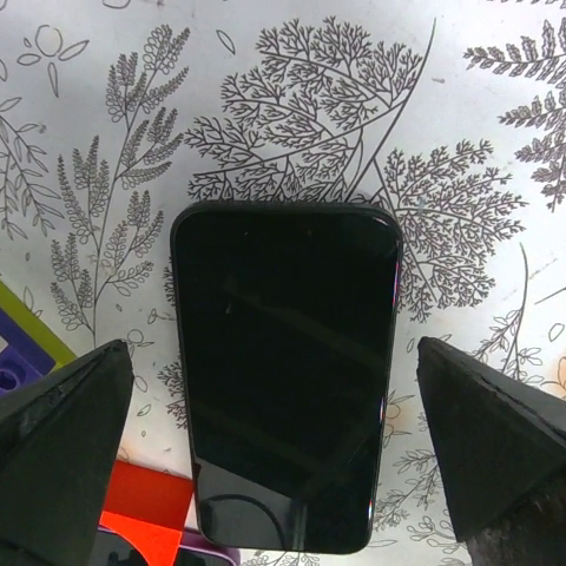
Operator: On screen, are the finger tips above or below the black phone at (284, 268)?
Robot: below
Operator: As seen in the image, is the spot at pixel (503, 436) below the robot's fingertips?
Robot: yes
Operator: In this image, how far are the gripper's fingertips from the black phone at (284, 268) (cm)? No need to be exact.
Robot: 3 centimetres
